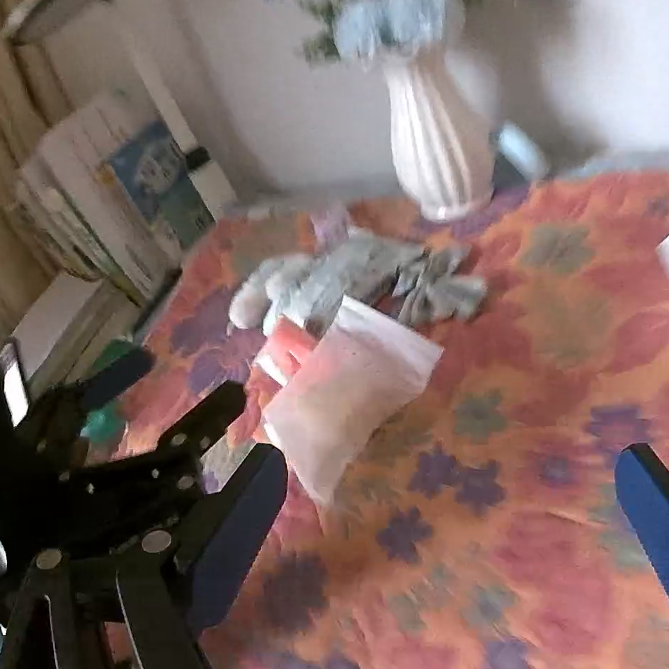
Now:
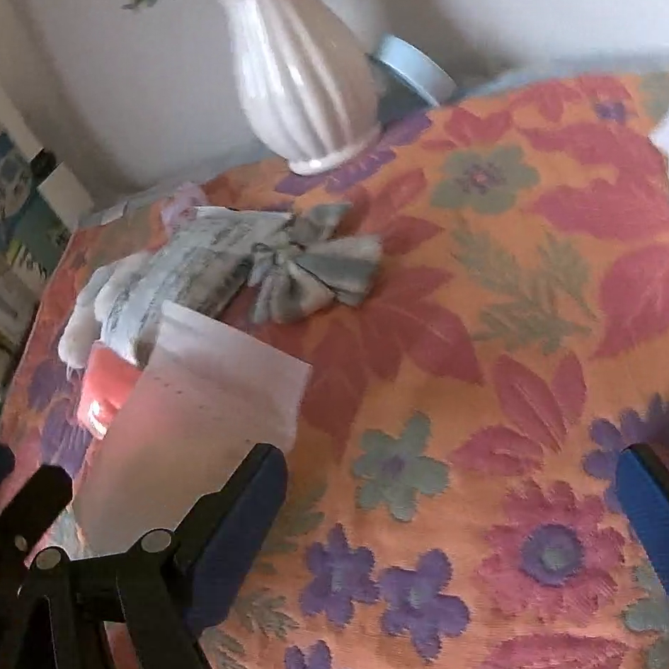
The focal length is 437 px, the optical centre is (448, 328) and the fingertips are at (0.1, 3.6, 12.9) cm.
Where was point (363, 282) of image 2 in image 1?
[473, 307]
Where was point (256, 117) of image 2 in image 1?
[403, 171]
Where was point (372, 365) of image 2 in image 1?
[472, 357]
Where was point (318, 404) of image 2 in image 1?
[436, 375]
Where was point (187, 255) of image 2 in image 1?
[347, 266]
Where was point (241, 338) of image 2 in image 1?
[397, 328]
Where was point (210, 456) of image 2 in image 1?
[370, 397]
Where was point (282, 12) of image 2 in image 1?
[429, 95]
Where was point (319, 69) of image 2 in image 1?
[453, 142]
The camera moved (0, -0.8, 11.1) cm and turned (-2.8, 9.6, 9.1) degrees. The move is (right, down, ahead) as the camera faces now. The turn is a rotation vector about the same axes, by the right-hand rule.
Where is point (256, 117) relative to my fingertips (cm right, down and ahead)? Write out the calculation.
Same point in image 1: (403, 171)
Lens distortion: too large to triangulate
Depth ~ 23.8 cm
Right of the camera ~ -12.4 cm
Down from the camera ~ -13.6 cm
Offset = (right, down, depth) - fingertips = (-12.4, -13.6, 23.8) - (0.1, 3.6, 12.9) = (-12.5, -17.2, 10.9) cm
Between the fingers? no
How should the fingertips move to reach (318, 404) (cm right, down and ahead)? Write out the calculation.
Same point in image 1: (436, 375)
Lens distortion: too large to triangulate
Depth ~ 15.9 cm
Right of the camera ~ -5.0 cm
Down from the camera ~ 2.9 cm
Offset = (right, down, depth) - fingertips = (-5.0, 2.9, 15.9) - (0.1, 3.6, 12.9) = (-5.1, -0.7, 3.0) cm
Between the fingers? no
